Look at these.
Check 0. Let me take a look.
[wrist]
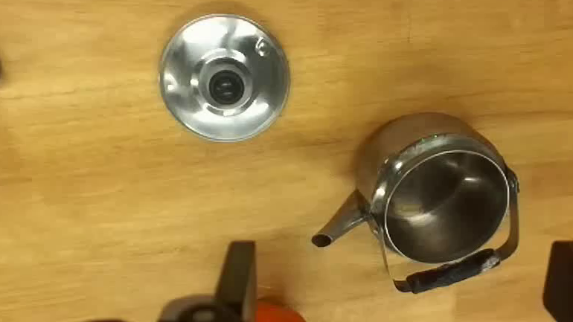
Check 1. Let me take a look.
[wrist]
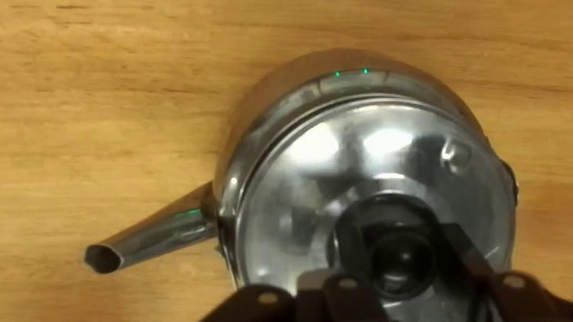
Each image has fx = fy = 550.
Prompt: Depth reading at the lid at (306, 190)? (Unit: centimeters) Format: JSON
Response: {"value_cm": 16.5}

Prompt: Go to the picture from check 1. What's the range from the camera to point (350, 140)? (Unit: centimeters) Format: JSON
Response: {"value_cm": 16.3}

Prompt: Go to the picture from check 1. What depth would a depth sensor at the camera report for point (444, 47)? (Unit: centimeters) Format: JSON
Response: {"value_cm": 25.5}

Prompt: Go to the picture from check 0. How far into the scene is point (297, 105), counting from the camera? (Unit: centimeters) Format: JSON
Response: {"value_cm": 43.4}

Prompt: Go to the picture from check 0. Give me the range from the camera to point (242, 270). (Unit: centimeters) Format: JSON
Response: {"value_cm": 13.5}

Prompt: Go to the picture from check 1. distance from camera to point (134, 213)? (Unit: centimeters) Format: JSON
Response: {"value_cm": 26.8}

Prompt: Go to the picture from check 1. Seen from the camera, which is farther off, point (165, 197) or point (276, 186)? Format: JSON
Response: {"value": "point (165, 197)"}

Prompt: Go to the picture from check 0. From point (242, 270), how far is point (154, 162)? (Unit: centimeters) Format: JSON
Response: {"value_cm": 32.0}

